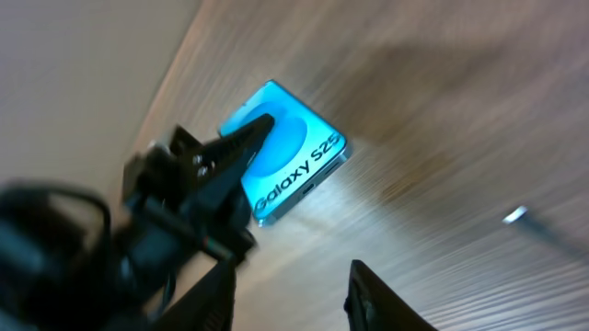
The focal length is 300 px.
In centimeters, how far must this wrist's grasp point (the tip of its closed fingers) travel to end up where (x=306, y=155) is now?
8.9

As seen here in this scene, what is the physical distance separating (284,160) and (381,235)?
0.698 feet

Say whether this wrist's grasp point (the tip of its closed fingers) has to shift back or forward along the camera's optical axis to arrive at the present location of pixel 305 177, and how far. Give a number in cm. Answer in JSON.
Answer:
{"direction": "forward", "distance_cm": 6.9}

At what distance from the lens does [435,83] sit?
289 mm

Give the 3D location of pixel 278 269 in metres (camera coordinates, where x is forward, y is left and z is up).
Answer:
(0.449, 0.020, -0.159)

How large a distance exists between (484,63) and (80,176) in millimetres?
735

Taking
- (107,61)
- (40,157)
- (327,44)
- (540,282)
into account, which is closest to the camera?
(540,282)

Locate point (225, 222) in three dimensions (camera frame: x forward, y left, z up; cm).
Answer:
(20.3, 4.5, -4.0)

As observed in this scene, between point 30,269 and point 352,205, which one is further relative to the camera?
point 352,205

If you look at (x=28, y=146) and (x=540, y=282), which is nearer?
(x=540, y=282)

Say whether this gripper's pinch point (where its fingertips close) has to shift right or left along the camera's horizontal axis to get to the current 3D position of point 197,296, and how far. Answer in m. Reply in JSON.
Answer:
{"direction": "left", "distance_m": 0.021}

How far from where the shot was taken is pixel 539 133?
249mm

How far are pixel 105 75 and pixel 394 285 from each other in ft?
1.668

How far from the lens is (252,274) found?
483mm

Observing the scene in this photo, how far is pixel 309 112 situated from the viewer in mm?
195

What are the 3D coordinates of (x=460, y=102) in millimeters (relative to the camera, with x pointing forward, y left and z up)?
(279, -159, 58)

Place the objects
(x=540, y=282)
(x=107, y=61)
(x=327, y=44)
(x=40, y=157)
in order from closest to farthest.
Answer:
(x=540, y=282) → (x=327, y=44) → (x=107, y=61) → (x=40, y=157)

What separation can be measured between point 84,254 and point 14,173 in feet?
1.549

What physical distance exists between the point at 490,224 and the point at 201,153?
27.0 cm

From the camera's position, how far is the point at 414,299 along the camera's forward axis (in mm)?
335

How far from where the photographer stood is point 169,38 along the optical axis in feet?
1.547

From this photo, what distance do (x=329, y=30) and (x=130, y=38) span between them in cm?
29.2

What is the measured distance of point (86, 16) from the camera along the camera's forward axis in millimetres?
370

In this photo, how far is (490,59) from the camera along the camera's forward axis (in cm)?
26.1

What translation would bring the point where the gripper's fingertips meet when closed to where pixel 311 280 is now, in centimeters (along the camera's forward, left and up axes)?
(32.1, -2.8, -12.8)

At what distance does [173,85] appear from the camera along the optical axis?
52.6cm

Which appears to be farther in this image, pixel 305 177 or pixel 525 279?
pixel 525 279
